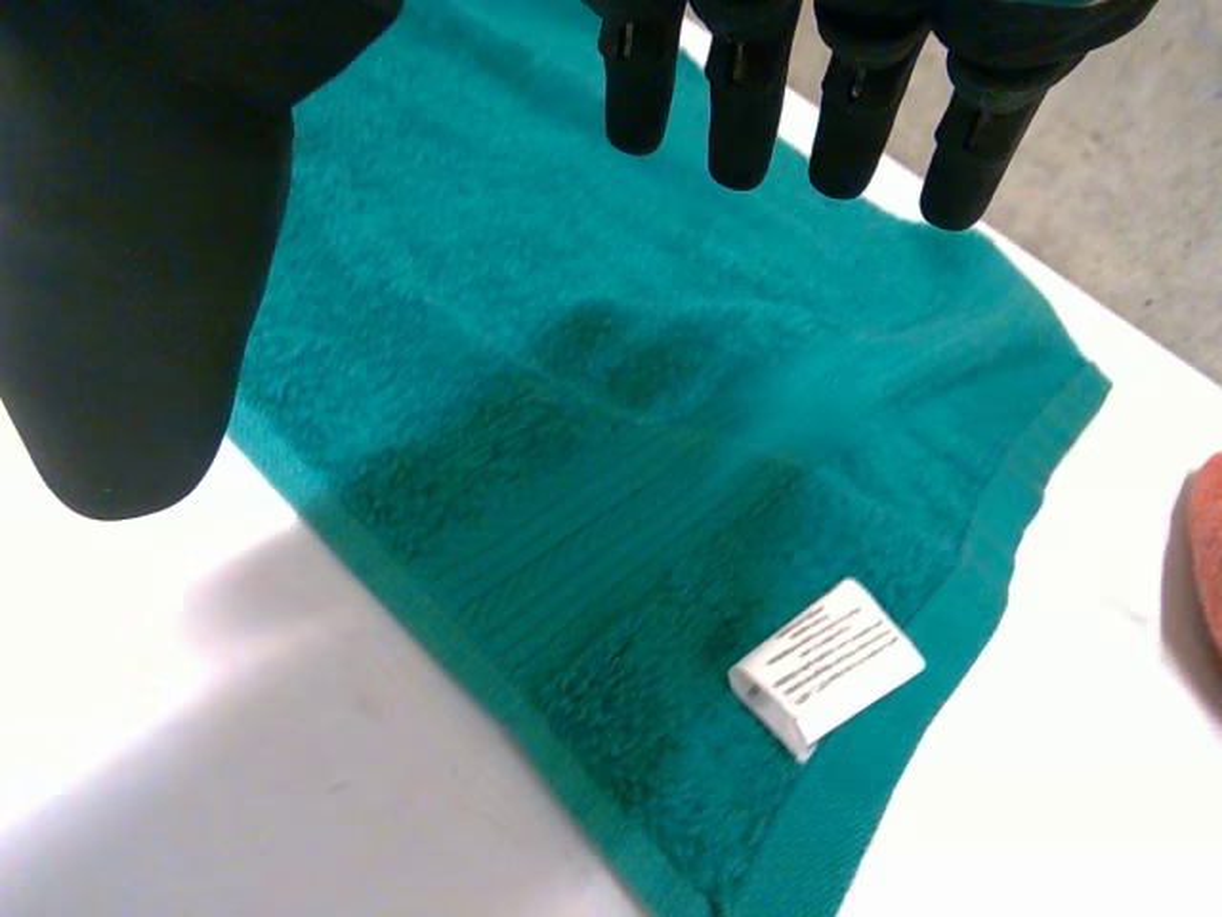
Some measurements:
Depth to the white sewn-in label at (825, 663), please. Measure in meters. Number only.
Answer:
0.163
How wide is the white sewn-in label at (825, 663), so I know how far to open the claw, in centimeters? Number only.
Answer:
2.3
